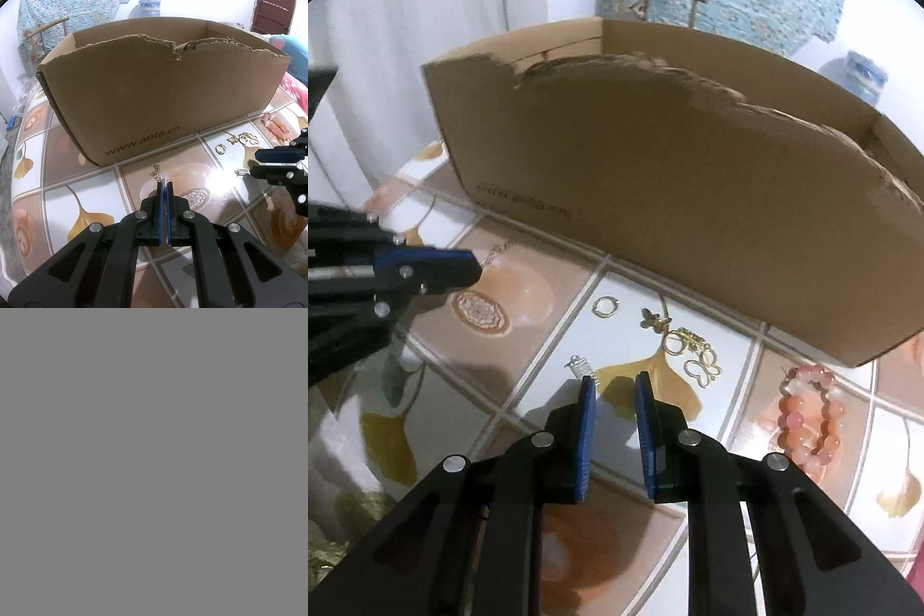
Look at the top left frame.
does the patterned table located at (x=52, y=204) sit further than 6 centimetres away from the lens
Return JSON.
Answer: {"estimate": true}
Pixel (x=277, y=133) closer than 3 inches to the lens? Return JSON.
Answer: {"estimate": false}
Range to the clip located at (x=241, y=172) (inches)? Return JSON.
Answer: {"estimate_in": 5.4}
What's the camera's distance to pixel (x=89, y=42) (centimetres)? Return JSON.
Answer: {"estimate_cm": 18.5}
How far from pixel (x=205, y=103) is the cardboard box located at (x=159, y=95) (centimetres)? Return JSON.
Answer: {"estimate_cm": 5.3}
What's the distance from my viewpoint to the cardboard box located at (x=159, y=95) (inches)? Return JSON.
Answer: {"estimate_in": 4.0}
